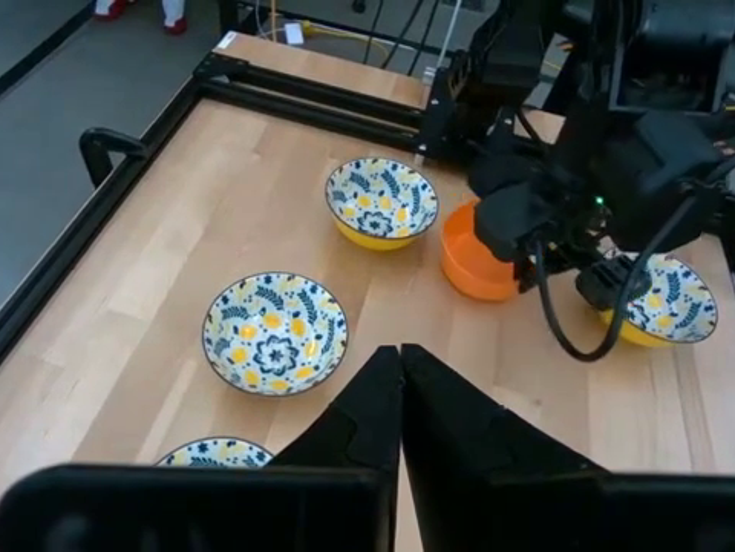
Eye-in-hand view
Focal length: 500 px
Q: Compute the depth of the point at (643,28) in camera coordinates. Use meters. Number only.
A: 0.321
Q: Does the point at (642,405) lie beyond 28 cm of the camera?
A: Yes
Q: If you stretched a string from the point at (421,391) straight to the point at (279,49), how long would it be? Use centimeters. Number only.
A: 79.5
